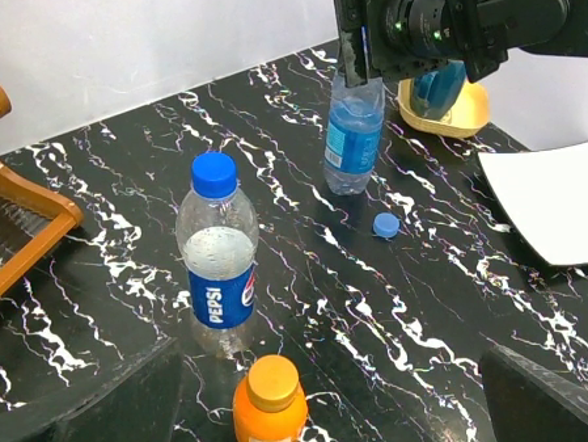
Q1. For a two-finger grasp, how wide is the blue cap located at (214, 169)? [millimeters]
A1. Roughly 29 mm

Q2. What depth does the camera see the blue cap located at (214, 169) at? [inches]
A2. Roughly 13.6 in

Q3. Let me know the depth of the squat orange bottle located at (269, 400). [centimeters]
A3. Roughly 38.2 cm

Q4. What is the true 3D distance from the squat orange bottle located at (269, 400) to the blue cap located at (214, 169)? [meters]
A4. Roughly 0.171 m

